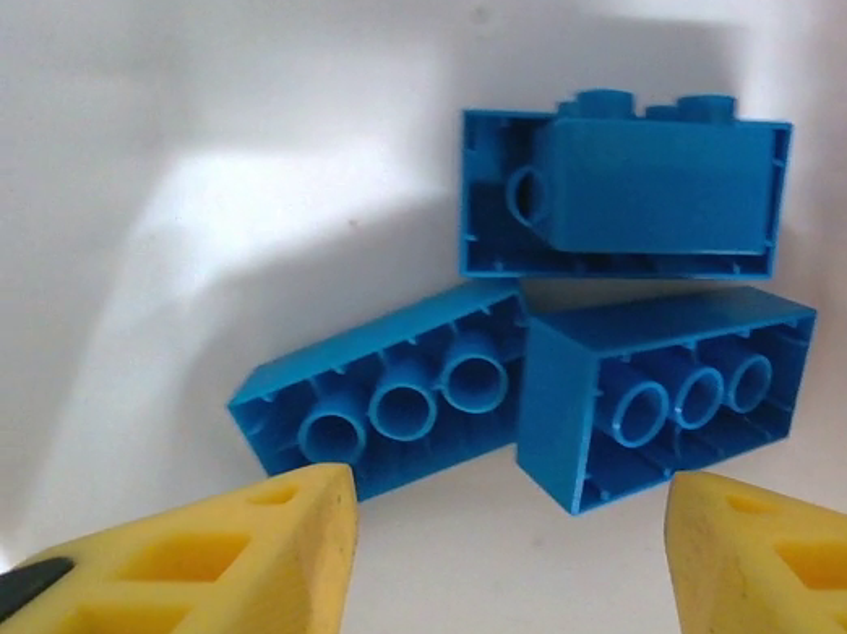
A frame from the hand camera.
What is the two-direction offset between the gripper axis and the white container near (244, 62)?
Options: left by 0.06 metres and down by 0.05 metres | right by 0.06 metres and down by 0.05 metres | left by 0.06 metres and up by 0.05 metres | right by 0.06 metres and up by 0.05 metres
left by 0.06 metres and up by 0.05 metres
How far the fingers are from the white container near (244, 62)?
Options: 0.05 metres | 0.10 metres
0.10 metres
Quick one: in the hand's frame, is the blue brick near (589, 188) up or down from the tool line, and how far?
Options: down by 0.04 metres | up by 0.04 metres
up by 0.04 metres
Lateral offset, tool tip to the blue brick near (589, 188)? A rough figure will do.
right by 0.01 metres
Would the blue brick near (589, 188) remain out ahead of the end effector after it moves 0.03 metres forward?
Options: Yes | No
No
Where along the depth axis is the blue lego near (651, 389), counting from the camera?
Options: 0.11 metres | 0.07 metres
0.11 metres
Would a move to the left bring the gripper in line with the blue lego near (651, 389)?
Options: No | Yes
No
